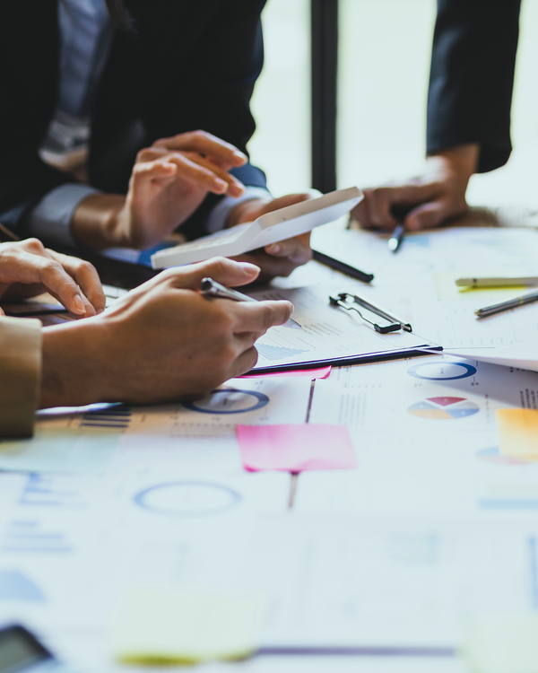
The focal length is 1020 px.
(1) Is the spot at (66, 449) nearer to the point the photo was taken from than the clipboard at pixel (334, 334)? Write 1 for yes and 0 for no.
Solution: 1
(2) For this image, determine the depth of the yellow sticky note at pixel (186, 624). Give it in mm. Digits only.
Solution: 540
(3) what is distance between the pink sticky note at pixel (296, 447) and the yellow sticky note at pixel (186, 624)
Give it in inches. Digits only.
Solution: 7.1
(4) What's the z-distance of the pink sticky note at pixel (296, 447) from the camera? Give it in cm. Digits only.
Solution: 69.0
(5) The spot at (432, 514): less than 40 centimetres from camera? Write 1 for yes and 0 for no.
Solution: 0
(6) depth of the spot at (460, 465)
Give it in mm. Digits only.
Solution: 660
